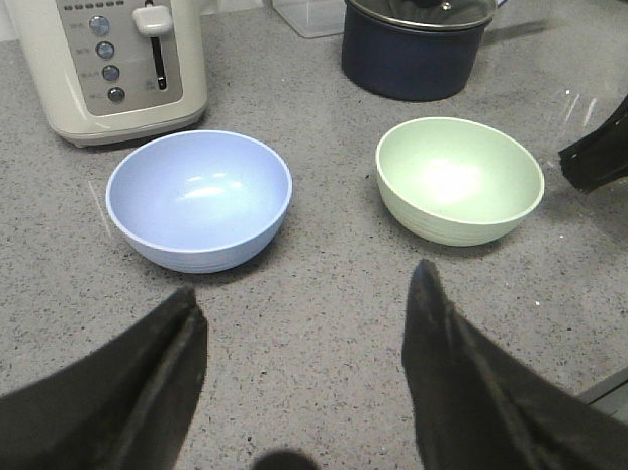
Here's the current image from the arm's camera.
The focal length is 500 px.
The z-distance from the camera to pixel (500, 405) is 7 centimeters.
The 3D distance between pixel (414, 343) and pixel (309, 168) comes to 37 centimeters.
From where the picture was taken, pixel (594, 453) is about 6 centimeters away.
